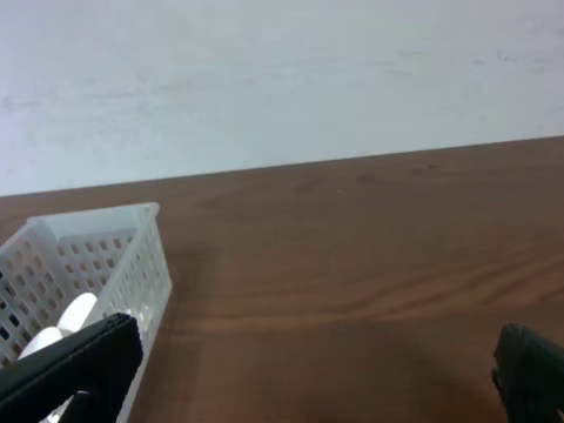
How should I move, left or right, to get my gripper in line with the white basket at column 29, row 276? left
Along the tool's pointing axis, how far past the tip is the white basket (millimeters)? around 198 mm
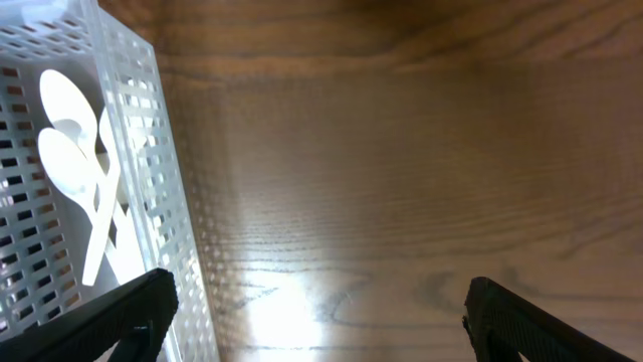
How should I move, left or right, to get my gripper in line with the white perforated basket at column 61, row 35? left
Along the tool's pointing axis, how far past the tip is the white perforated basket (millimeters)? around 167 mm
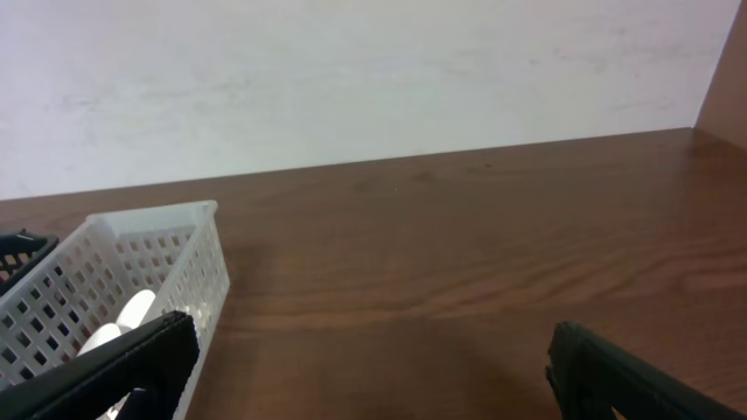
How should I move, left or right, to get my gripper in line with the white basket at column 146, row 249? left
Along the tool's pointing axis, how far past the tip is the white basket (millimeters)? around 227 mm
